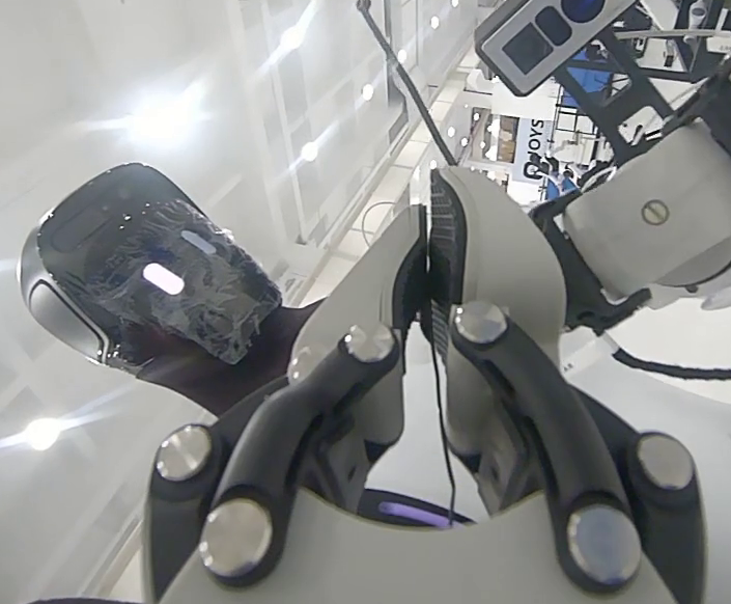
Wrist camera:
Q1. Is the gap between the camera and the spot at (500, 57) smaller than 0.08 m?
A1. No

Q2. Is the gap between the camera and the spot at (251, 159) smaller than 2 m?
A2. No

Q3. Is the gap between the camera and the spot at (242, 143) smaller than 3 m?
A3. No

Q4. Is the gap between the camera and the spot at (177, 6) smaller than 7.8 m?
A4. Yes

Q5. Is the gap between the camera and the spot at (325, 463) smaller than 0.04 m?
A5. No

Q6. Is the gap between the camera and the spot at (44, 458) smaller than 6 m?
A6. Yes

